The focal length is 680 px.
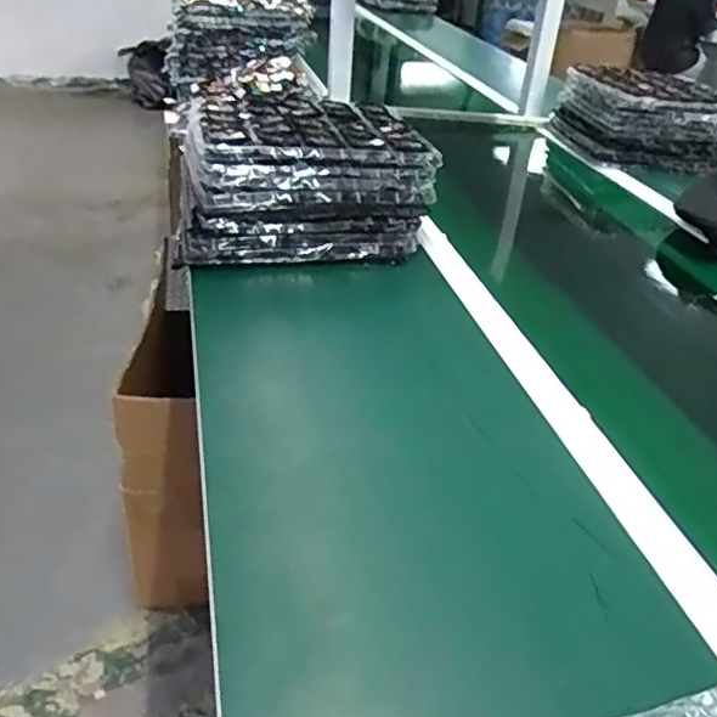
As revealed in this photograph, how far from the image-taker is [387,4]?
2.41 metres

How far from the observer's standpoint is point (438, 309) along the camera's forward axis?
69.0 cm

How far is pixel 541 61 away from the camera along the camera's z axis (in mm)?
1383

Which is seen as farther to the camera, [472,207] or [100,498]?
[472,207]

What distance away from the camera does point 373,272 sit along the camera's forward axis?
0.82m

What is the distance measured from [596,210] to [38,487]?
1.22 meters

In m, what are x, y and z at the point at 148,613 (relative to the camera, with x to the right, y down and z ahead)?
(-0.358, 0.435, 1.201)

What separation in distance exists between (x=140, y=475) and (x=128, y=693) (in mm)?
359

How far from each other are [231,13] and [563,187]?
29.02 inches

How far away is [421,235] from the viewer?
83.8cm

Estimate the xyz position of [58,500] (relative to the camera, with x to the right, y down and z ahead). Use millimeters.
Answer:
(-583, 275, 1366)

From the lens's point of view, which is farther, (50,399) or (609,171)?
(50,399)

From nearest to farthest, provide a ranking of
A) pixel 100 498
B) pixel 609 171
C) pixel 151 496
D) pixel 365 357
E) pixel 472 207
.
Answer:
pixel 365 357 < pixel 151 496 < pixel 609 171 < pixel 100 498 < pixel 472 207

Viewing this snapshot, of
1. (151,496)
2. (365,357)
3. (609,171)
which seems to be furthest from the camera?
(609,171)

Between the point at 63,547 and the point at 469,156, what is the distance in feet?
3.74

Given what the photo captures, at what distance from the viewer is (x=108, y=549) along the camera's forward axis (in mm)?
1333

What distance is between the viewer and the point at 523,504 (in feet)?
1.71

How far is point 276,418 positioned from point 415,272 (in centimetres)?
28.6

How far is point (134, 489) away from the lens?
1.05m

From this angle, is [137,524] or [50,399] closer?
[137,524]

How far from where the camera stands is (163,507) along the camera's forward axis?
1069 millimetres

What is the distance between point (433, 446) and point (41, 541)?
40.87 inches

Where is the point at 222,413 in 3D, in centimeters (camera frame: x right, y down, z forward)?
(-11.4, 4.6, 57.9)
